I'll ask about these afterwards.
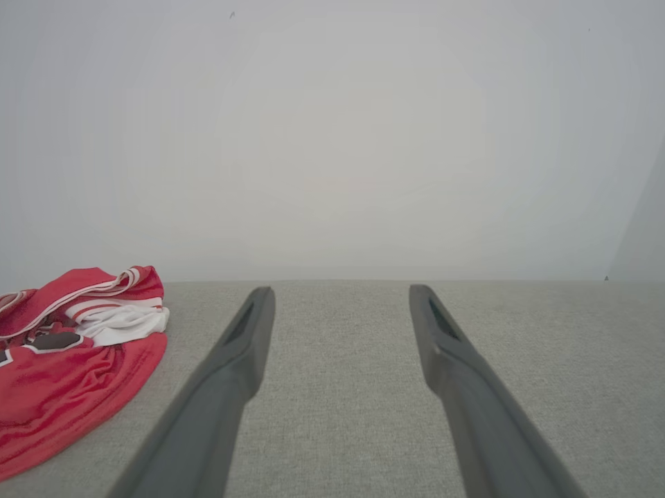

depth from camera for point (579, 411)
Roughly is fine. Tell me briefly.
The range from the camera to point (579, 411) is 26 centimeters.

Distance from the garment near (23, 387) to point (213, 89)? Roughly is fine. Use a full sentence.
As the crow flies, point (213, 89) to the garment near (23, 387) is 42 centimeters.

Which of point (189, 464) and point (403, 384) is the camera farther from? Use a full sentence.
In terms of distance to the camera, between point (189, 464) and point (403, 384) the larger belongs to point (403, 384).

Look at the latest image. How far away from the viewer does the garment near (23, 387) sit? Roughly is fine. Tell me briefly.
The garment near (23, 387) sits 24 centimeters from the camera.

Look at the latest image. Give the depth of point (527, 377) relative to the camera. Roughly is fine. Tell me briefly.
Point (527, 377) sits 29 centimeters from the camera.

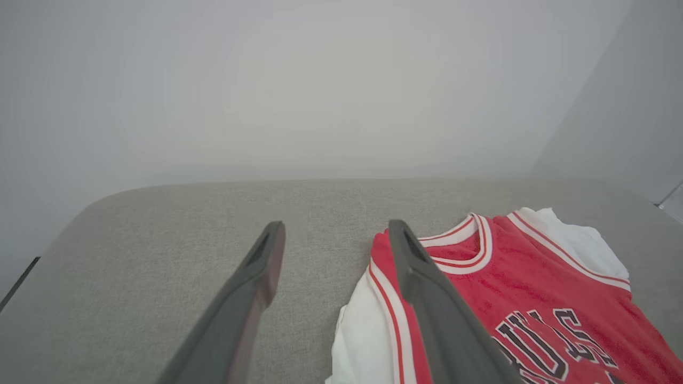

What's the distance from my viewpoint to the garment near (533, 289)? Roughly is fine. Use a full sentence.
Relative to the camera, the garment near (533, 289) sits at a depth of 29 centimeters.

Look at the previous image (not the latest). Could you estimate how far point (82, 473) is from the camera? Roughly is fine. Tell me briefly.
Point (82, 473) lies at roughly 23 centimeters from the camera.

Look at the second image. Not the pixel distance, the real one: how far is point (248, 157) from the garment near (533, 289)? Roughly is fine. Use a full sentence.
Going straight from point (248, 157) to the garment near (533, 289) covers 52 centimeters.

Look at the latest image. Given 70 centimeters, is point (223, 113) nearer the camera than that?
Yes.

